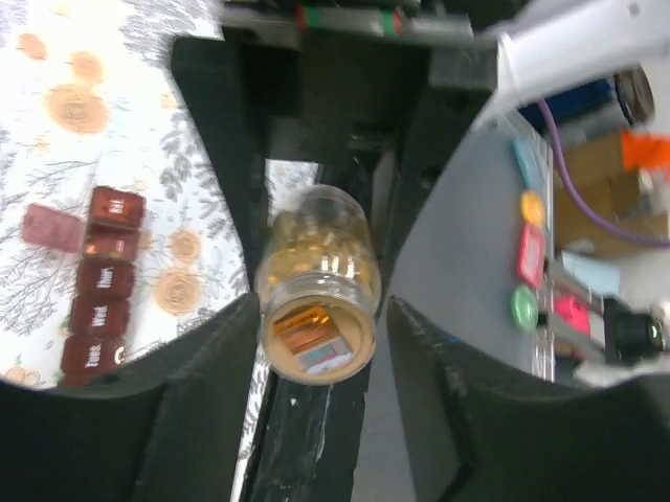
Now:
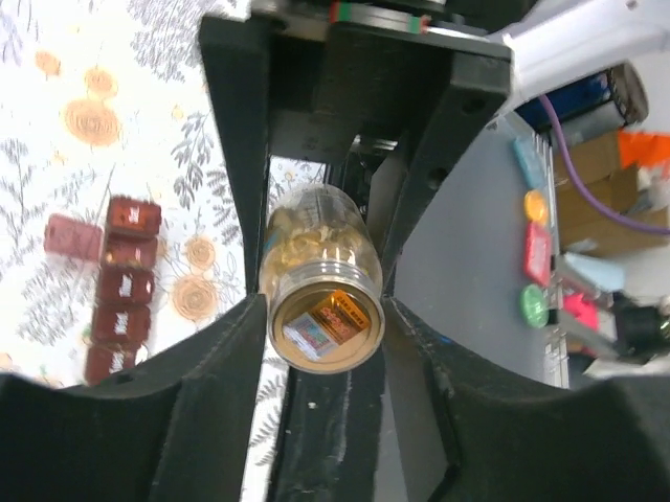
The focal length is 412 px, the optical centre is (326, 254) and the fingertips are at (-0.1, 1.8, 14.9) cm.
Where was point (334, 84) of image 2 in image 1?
[317, 88]
